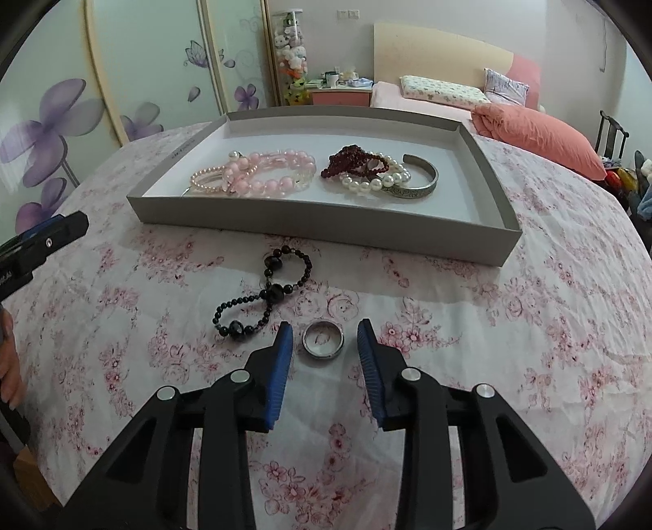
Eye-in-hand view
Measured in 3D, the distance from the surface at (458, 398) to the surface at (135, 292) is 210 mm.
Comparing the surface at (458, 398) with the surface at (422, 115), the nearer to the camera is the surface at (458, 398).
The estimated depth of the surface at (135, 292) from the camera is 152 mm.
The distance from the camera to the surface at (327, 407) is 105 mm.
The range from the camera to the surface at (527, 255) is 151 mm.
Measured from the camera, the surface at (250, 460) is 87 mm away.
